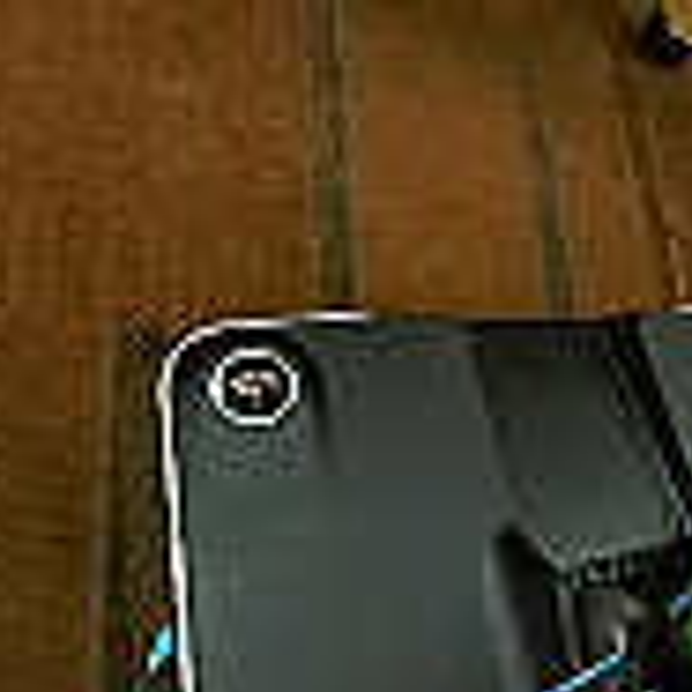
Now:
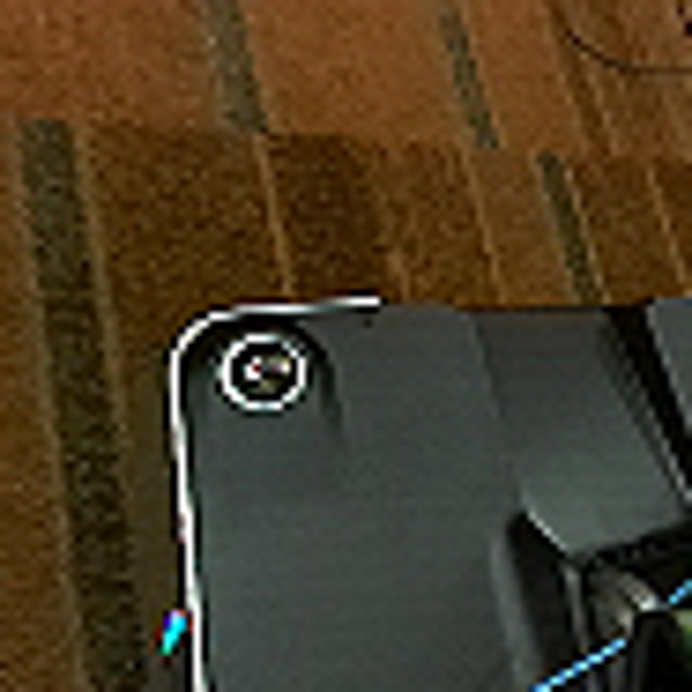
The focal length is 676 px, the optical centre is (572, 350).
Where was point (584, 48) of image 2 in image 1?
[672, 235]
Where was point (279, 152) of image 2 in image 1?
hidden
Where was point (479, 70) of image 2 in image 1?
[570, 260]
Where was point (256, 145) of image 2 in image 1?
hidden
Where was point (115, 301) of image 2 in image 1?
hidden
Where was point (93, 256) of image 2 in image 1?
hidden
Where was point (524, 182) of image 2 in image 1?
hidden
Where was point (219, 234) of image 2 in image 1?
hidden
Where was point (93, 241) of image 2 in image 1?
hidden
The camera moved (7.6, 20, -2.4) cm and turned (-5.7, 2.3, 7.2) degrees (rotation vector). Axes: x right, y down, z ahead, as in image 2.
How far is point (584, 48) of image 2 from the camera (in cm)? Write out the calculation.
In image 1: (672, 235)
Lens distortion: small
Without the rotation = (672, 235) rotated by (5.7, -2.3, -7.2) degrees = (627, 155)
Shift in y = 155 - 48 = 107 px
Pixels from centre = 155 - 350 = -195 px
Depth = (focal length * move down - pixels from centre * move ahead) / shift = (676 * 20 - (-195) * (-2.4)) / 107 = (13520 - 468) / 107 = 13052 / 107 = 122.0 cm
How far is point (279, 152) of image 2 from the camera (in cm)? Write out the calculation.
In image 1: hidden, so can't triangulate
Estimated depth: about 83.2 cm
